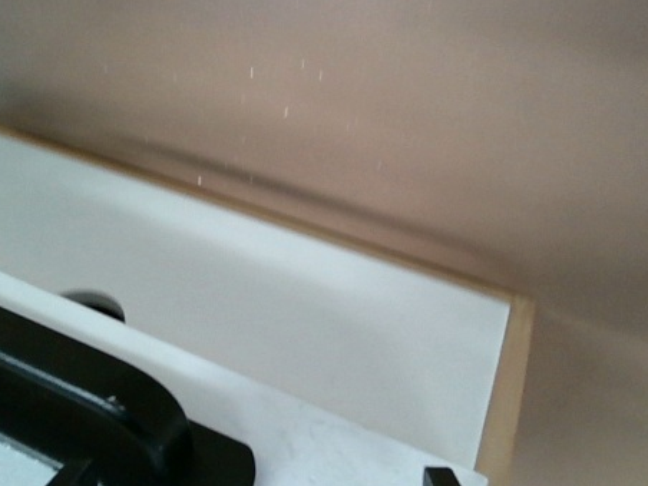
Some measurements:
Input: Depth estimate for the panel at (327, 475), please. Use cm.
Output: 16.1 cm
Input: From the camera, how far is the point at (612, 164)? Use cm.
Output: 21.6 cm
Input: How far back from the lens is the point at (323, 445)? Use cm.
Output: 16.9 cm
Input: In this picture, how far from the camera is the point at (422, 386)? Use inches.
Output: 8.4 in
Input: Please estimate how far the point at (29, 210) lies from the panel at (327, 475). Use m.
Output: 0.193 m
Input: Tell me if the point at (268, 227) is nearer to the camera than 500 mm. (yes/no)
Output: yes
